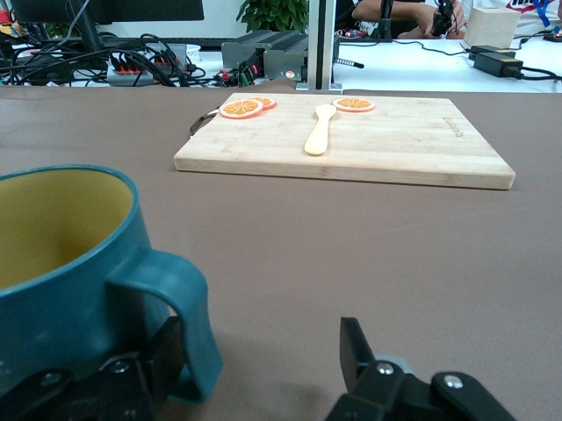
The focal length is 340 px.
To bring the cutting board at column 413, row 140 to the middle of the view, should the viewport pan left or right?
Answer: right
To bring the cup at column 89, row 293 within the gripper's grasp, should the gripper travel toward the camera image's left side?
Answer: yes
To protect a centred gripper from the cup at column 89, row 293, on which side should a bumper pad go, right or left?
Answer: left
